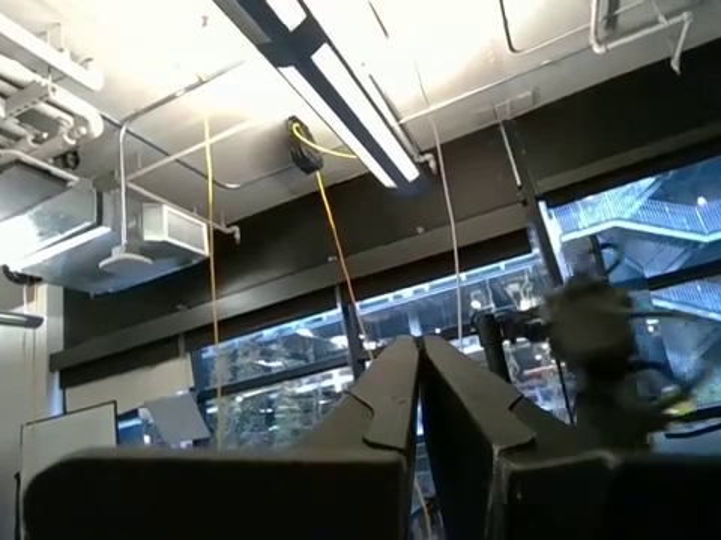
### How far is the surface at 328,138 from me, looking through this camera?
2.956 meters

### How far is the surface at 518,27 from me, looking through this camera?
2.389 meters

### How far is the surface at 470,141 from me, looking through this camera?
3.076 meters

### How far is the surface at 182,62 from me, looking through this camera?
2.303 meters

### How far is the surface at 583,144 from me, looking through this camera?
2.822 meters

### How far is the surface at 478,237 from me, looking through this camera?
2.941 meters

